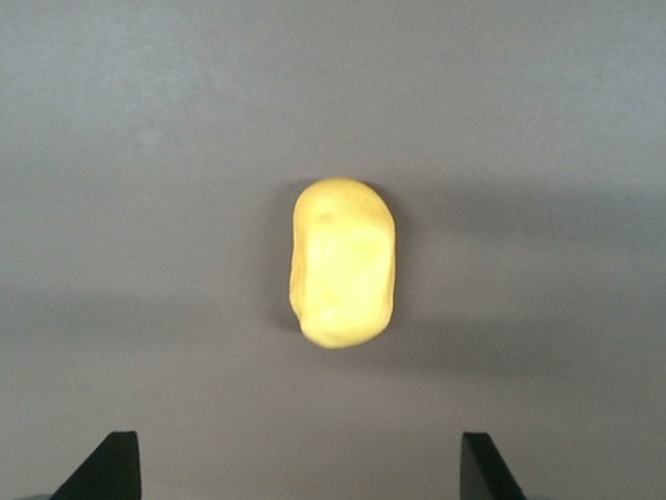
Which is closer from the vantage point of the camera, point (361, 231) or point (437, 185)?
point (361, 231)

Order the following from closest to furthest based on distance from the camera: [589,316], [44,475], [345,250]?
[345,250] < [589,316] < [44,475]

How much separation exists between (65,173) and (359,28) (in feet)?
0.608

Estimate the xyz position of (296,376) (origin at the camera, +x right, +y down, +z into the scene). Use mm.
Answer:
(-22, 78, 333)

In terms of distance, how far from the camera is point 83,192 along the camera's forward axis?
316mm

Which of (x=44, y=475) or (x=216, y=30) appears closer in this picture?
(x=216, y=30)

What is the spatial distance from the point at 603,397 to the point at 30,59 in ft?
1.271

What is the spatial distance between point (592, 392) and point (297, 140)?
0.763ft

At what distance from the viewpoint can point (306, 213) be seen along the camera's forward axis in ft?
0.894

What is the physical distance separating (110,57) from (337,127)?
130mm

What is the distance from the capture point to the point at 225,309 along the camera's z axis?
0.327 meters

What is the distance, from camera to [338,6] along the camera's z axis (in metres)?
0.292

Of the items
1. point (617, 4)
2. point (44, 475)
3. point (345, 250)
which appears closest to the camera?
point (345, 250)

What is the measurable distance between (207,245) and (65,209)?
0.086m

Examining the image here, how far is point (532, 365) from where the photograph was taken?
12.87 inches

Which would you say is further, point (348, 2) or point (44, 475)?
point (44, 475)

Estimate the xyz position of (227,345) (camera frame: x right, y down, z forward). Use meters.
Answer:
(-0.064, 0.058, 0.331)

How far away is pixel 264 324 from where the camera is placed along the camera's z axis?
0.328m

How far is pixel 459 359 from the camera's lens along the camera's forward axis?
328 millimetres

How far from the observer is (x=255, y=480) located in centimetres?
34.8

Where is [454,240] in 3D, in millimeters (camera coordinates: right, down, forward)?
(70, -6, 314)

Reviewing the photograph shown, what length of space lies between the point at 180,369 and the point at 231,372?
0.103ft

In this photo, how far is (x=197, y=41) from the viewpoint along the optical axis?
0.298 meters
